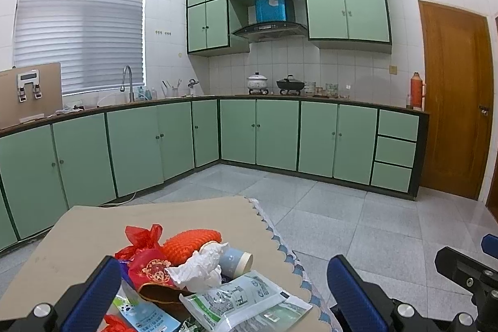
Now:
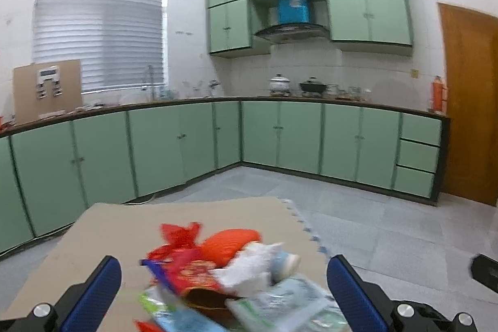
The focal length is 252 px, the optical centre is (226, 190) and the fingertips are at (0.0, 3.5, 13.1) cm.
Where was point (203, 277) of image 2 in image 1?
[159, 274]
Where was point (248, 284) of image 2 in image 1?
[197, 281]
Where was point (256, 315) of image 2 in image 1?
[207, 309]
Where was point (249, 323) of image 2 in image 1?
[199, 316]
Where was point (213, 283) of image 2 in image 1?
[168, 280]
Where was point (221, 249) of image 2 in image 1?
[180, 249]
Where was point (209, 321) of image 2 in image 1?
[165, 314]
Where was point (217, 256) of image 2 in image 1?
[175, 255]
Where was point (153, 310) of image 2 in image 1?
[119, 304]
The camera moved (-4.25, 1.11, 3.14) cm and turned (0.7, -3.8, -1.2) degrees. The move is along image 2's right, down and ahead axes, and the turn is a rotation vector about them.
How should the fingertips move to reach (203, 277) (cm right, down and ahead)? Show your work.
Same point in image 1: (159, 274)
Lens distortion: too large to triangulate
Depth by eye ≈ 27.9 cm
Right of the camera ≈ -2.7 cm
Down from the camera ≈ 10.2 cm
From the fingertips = (right, down, depth) − fingertips = (-2.7, 10.2, 27.9) − (0.0, 3.5, 13.1) = (-2.7, 6.7, 14.8) cm
If I closed now, would that point be between the fingertips? no
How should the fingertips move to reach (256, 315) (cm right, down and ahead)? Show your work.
Same point in image 1: (207, 309)
Lens distortion: too large to triangulate
Depth by eye ≈ 25.1 cm
Right of the camera ≈ 3.4 cm
Down from the camera ≈ 13.8 cm
From the fingertips = (right, down, depth) − fingertips = (3.4, 13.8, 25.1) − (0.0, 3.5, 13.1) = (3.4, 10.3, 12.0) cm
If I closed now, would that point be between the fingertips? no
